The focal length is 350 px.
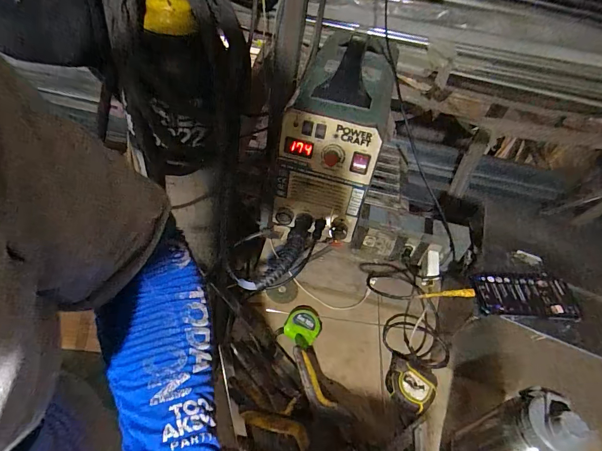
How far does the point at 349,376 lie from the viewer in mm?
671

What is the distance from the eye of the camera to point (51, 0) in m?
0.532

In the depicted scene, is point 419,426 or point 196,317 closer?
point 196,317

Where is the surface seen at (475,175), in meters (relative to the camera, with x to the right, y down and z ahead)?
(0.707, -0.202, 1.429)

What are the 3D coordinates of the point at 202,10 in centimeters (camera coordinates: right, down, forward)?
(-17.3, -37.8, 62.0)

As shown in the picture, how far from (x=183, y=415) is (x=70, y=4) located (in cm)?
61.0

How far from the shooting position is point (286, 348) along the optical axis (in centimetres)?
68.7

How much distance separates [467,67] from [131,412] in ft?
2.948

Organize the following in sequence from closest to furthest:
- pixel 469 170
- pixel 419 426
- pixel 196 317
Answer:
1. pixel 196 317
2. pixel 419 426
3. pixel 469 170

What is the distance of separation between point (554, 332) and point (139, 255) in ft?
1.980

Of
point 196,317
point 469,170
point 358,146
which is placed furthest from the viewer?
point 469,170

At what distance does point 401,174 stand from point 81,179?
72.1 cm

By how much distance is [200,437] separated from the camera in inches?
10.34

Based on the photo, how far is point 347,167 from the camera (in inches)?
21.59

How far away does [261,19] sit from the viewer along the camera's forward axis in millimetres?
810

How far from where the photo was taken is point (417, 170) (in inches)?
61.79

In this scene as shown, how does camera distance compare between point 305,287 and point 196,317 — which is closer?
point 196,317

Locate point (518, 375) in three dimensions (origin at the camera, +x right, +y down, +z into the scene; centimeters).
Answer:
(37.7, 26.0, 61.0)

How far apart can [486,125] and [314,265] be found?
0.629 m

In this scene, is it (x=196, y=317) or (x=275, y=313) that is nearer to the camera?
(x=196, y=317)

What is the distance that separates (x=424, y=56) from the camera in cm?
79.4

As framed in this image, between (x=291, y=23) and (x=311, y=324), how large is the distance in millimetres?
730

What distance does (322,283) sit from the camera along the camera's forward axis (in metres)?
0.811
